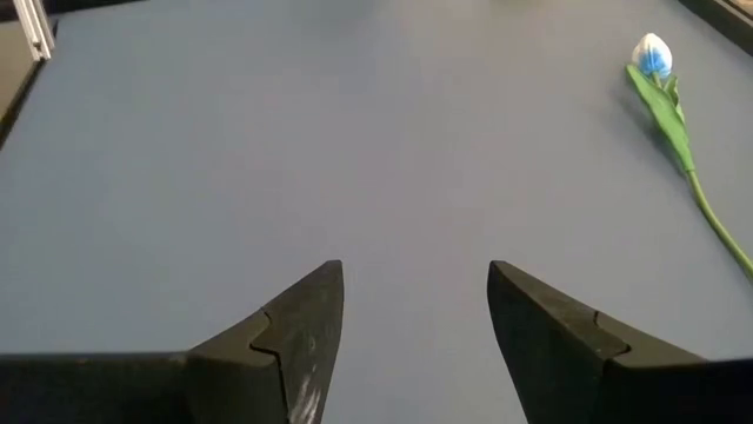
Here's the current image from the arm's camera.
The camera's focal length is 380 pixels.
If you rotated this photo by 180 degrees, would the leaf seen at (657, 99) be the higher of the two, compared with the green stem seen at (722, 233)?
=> no
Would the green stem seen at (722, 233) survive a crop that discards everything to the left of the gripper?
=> yes
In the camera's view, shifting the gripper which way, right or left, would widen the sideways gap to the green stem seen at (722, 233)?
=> left
